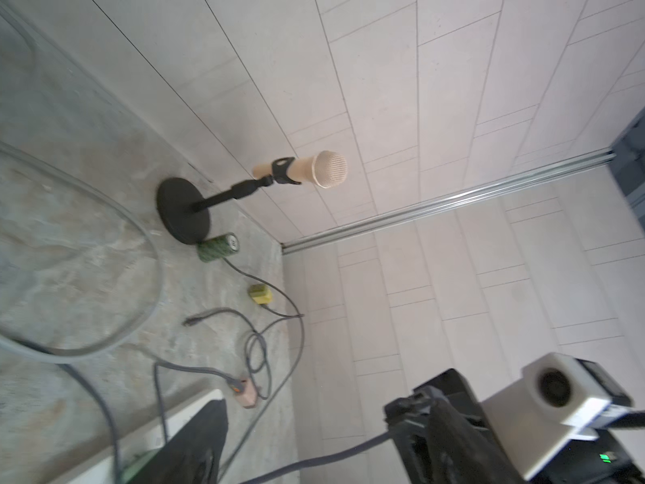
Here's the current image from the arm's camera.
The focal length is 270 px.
Suppose the picture is rotated 270 degrees clockwise. Is the green roll at (223, 246) then in the top or bottom half? Answer: Bottom.
Suppose the gripper picks items starting from the bottom of the frame and working up. Which of the green roll at (223, 246) or the white power strip at (142, 441) does it pick first? Answer: The white power strip.
If the white power strip at (142, 441) gets towed away from the middle of the image, which side goes last, left or right? Answer: Right.
Would a gripper entering from the right border of the photo reach the green roll at (223, 246) sooner than one entering from the left border? Answer: No.
